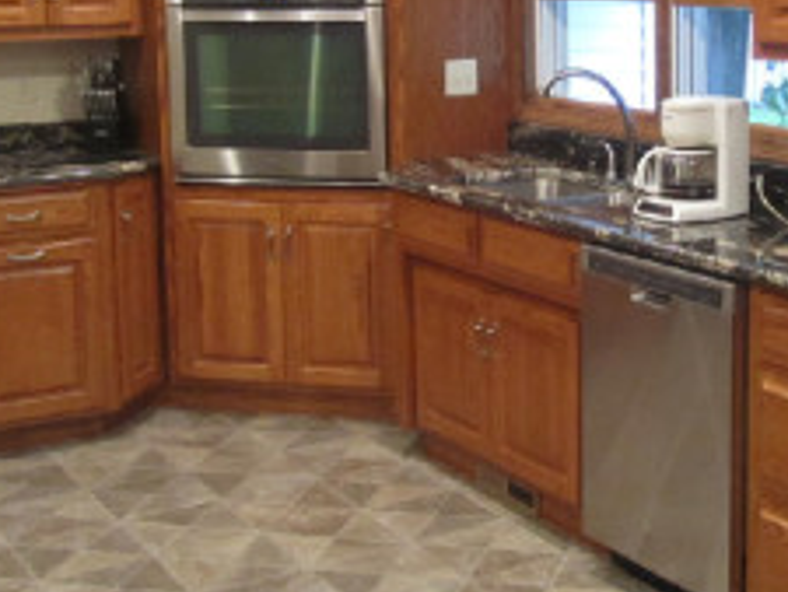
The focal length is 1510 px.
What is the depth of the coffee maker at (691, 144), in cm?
377.9
